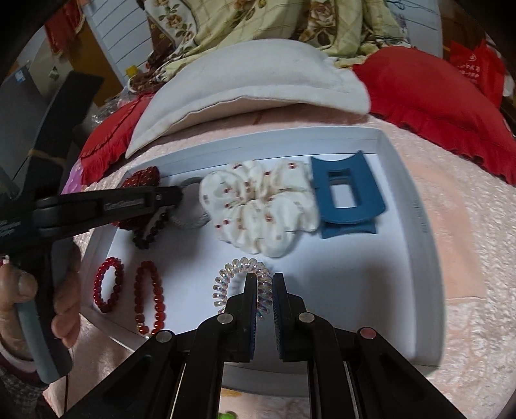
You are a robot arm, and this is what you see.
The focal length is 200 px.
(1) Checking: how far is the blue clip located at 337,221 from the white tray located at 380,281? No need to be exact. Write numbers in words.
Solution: two inches
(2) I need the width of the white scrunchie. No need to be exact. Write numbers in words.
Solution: three inches
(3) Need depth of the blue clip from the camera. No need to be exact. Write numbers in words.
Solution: five inches
